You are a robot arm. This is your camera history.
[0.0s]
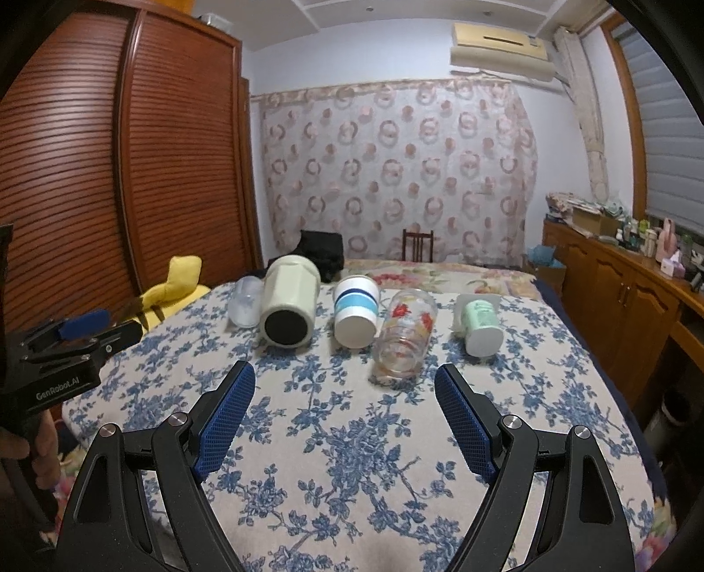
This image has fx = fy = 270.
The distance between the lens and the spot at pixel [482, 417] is 75 millimetres.
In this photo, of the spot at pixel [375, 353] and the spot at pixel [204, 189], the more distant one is the spot at pixel [204, 189].
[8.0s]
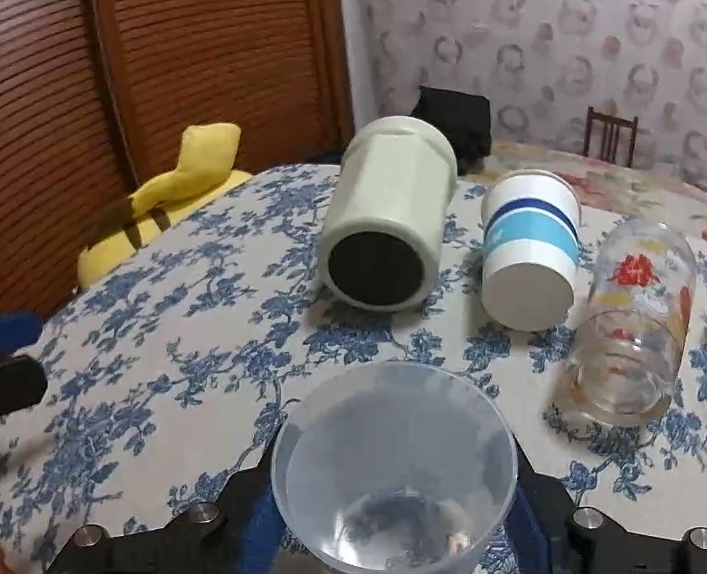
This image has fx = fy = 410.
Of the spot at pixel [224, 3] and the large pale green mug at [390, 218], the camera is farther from the spot at pixel [224, 3].
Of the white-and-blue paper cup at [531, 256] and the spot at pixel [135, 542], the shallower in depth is the spot at pixel [135, 542].
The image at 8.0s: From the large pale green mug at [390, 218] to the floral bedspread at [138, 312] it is 209 millimetres.
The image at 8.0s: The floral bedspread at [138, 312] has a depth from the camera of 290 millimetres.
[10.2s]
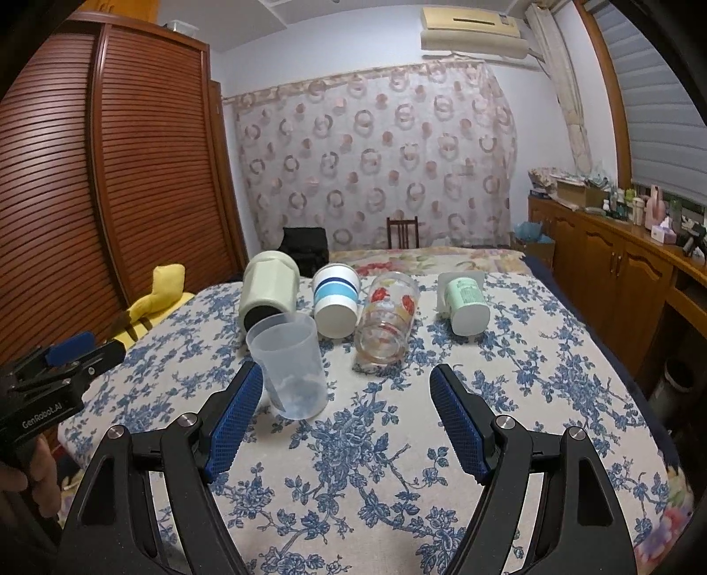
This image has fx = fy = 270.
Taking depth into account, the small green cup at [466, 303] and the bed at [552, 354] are 121 millimetres apart.
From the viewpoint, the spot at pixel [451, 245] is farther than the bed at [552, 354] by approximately 1835 millimetres.
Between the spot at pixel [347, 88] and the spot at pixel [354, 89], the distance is 56 millimetres.
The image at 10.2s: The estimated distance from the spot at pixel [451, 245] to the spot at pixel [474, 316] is 1965 millimetres.
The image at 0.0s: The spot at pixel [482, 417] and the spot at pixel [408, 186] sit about 2116 millimetres from each other.
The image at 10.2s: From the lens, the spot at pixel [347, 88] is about 1682 millimetres away.
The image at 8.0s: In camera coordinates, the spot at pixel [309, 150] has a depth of 1264 millimetres.
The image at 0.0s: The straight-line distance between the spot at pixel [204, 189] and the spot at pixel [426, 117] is 1666 millimetres.
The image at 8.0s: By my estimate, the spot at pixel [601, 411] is 161 millimetres from the camera.
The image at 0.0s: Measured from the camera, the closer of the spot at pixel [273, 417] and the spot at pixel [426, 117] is the spot at pixel [273, 417].
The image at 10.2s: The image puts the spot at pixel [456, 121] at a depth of 1633 millimetres.
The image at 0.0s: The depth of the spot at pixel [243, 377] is 104 millimetres.
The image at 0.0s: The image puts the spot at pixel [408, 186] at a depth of 1957 millimetres.
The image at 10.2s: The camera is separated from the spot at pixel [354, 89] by 1679 millimetres.
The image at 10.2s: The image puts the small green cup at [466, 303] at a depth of 275 millimetres.
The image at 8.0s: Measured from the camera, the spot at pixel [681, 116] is 1319 millimetres away.
